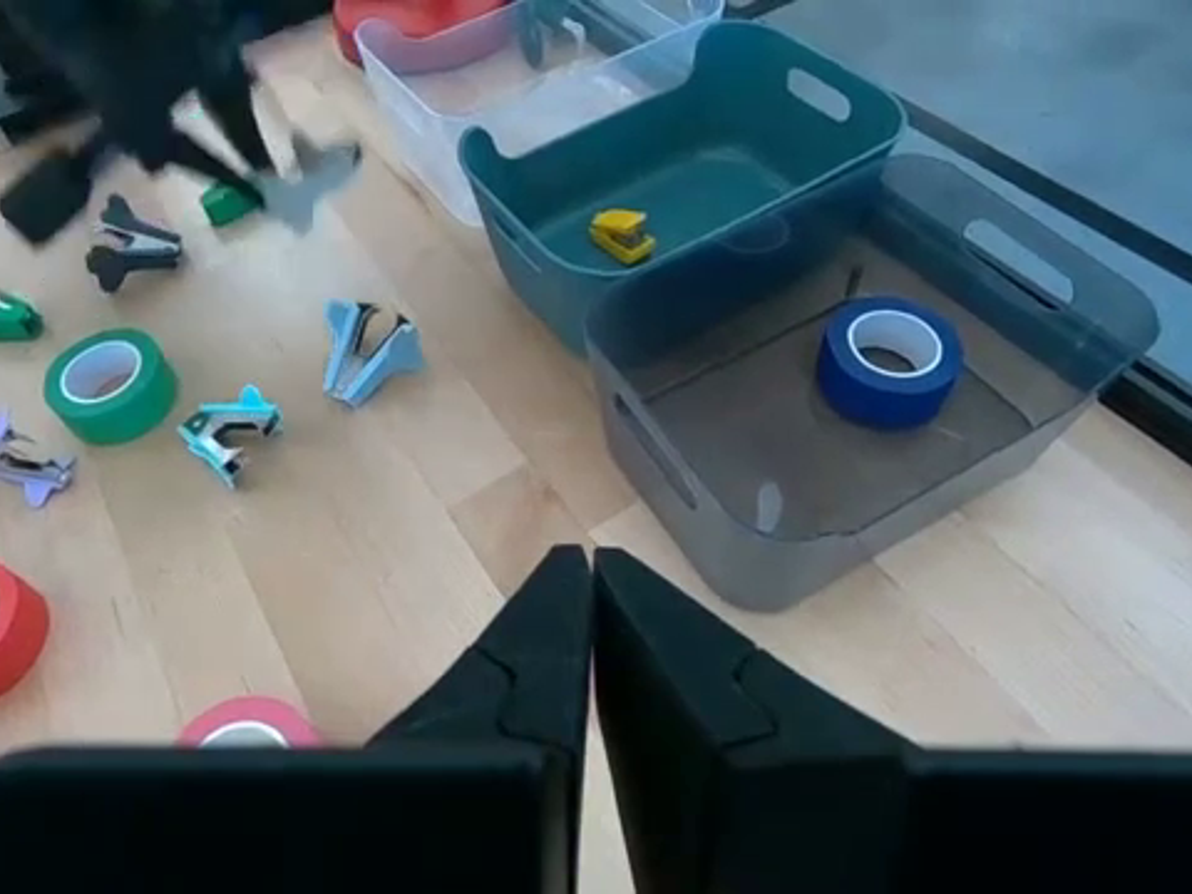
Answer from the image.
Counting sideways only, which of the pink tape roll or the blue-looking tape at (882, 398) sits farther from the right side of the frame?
The pink tape roll
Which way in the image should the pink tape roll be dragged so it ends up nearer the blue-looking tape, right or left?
Right
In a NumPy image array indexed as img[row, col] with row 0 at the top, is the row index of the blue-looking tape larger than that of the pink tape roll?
No
